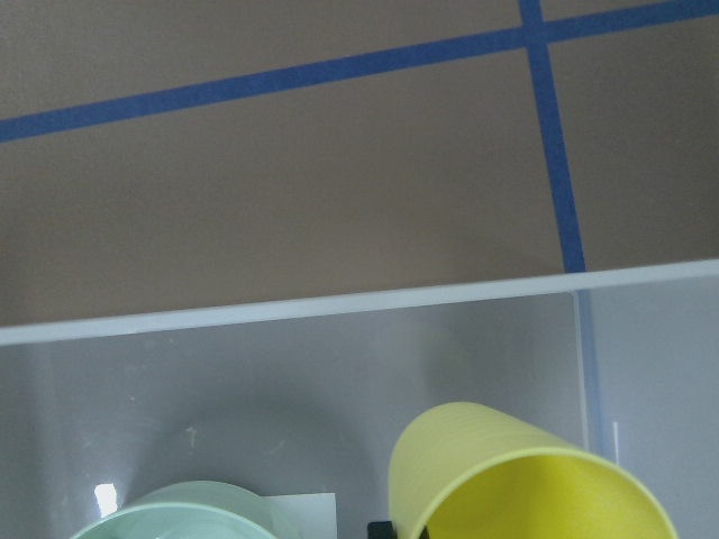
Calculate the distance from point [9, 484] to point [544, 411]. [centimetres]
Somewhere around 25.5 cm.

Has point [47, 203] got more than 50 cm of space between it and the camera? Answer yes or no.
No.

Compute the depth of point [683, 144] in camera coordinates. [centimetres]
Looks like 24.7 cm.

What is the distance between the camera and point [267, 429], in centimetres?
Looks like 24.6 cm.

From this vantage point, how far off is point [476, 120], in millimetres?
Roughly 244 mm from the viewpoint.

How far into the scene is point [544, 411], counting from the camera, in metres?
Maybe 0.250 m.

